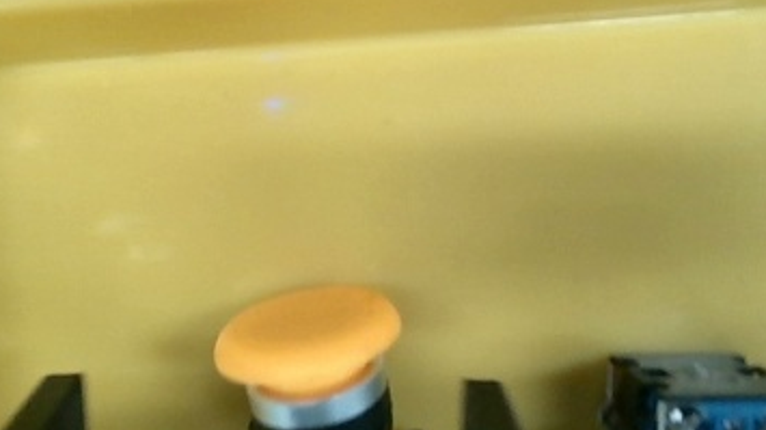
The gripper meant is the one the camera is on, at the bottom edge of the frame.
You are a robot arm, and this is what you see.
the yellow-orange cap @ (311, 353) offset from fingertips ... right by 0.6 centimetres, up by 1.3 centimetres, forward by 0.0 centimetres
